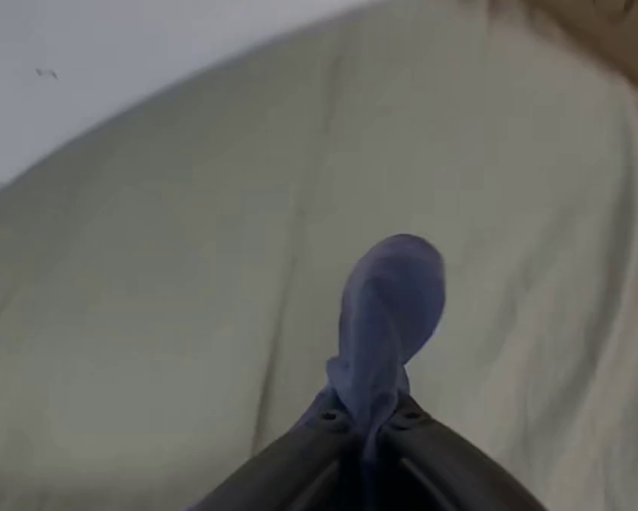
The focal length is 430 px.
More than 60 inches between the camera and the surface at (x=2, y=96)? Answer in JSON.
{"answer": false}
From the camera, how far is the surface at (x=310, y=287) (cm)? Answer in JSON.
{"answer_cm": 34.3}
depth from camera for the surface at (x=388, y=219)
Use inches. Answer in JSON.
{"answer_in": 14.0}
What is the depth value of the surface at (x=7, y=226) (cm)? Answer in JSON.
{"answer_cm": 73.7}
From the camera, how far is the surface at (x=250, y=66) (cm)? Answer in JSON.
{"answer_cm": 71.0}
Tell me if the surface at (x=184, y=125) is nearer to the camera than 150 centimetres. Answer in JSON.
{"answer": true}
